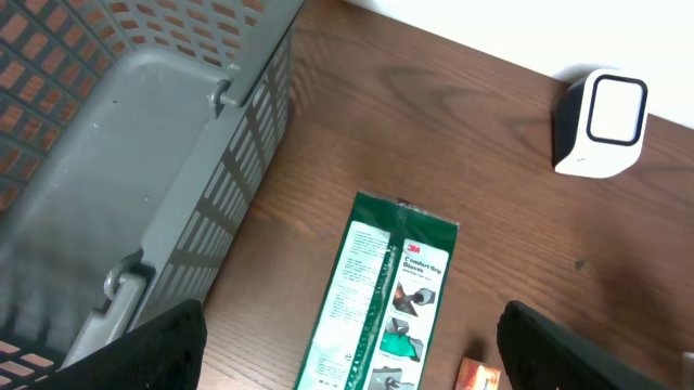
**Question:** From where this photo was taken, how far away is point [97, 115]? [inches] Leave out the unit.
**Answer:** 16.9

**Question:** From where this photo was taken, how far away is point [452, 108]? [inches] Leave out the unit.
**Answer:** 19.9

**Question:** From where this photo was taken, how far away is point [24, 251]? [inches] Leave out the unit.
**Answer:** 15.2

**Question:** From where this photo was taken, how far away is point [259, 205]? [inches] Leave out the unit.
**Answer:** 17.5

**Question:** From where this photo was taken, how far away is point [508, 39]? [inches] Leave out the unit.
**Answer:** 19.7

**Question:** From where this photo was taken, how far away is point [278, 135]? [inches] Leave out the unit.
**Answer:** 15.5

